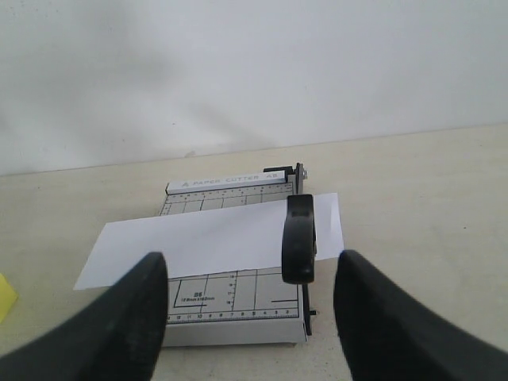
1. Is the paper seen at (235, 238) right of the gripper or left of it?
left
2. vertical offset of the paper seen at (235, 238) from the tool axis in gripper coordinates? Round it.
6 in down
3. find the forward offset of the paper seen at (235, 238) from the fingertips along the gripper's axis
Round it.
11 in
